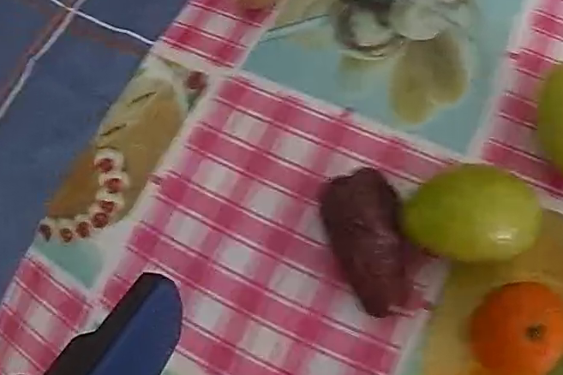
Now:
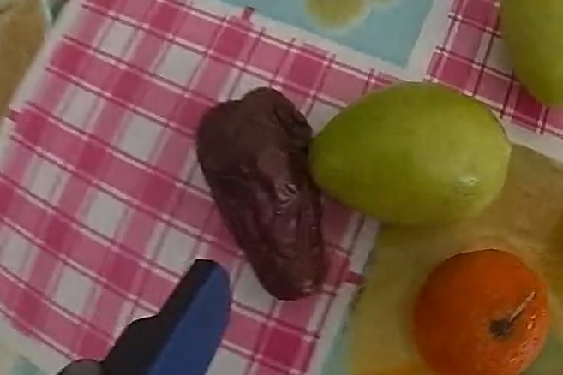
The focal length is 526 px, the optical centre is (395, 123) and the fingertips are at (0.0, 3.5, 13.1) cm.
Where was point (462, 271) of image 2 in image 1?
[505, 296]
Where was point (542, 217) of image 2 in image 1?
out of view
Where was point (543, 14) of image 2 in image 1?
out of view
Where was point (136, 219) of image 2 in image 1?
[262, 261]
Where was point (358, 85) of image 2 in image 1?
[431, 166]
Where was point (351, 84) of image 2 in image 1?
[426, 165]
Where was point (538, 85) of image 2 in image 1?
out of view
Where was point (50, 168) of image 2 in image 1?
[191, 221]
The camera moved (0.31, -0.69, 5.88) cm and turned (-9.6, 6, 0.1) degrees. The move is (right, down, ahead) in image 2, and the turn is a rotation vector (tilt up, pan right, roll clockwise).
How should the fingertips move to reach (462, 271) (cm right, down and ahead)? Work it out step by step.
In image 1: (505, 296)
Lens distortion: too large to triangulate
Depth by eye ≈ 12.4 cm
Right of the camera = (x - centre x) * depth / focal length = (462 - 395) * 12.4 / 526 = 1.6 cm
Down from the camera = (y - centre y) * depth / focal length = (271 - 123) * 12.4 / 526 = 3.5 cm
Offset = (right, down, depth) - fingertips = (1.6, 3.5, 12.4) - (0.0, 3.5, 13.1) = (1.6, 0.0, -0.7) cm
Would closing now pinch that exact spot? yes
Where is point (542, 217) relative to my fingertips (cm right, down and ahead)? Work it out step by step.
In image 1: out of view, so can't triangulate
Depth by eye ≈ 15.5 cm
Right of the camera ≈ 4.5 cm
Down from the camera ≈ 2.9 cm
Offset = (right, down, depth) - fingertips = (4.5, 2.9, 15.5) - (0.0, 3.5, 13.1) = (4.5, -0.6, 2.4) cm
Would closing now pinch that exact spot? no
